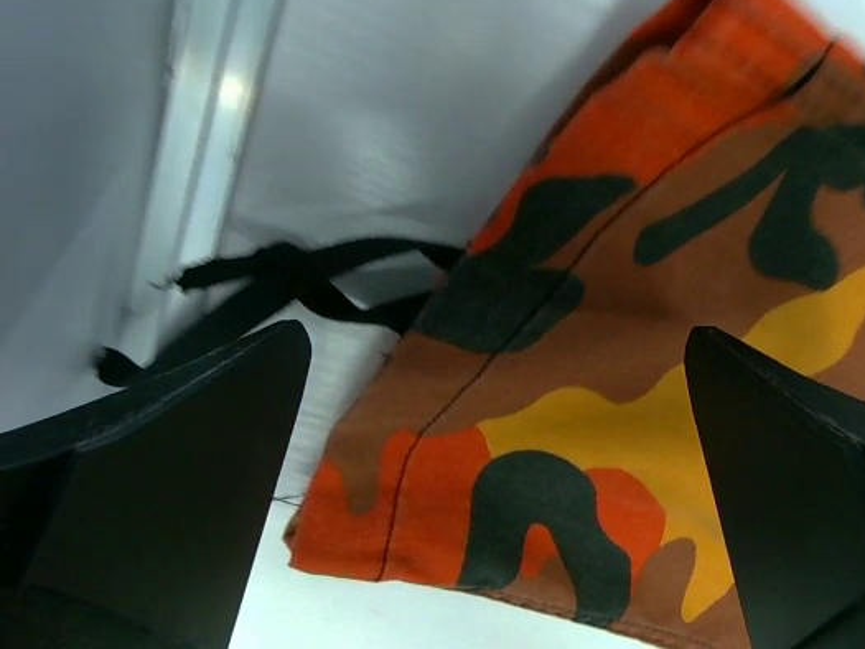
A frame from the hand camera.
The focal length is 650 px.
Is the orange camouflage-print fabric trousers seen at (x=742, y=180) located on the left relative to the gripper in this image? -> no
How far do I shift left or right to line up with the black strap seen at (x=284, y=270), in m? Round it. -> 0.05 m to the left
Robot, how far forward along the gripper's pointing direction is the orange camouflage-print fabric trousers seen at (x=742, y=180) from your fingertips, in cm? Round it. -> 2 cm
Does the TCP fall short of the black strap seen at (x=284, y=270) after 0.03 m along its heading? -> no
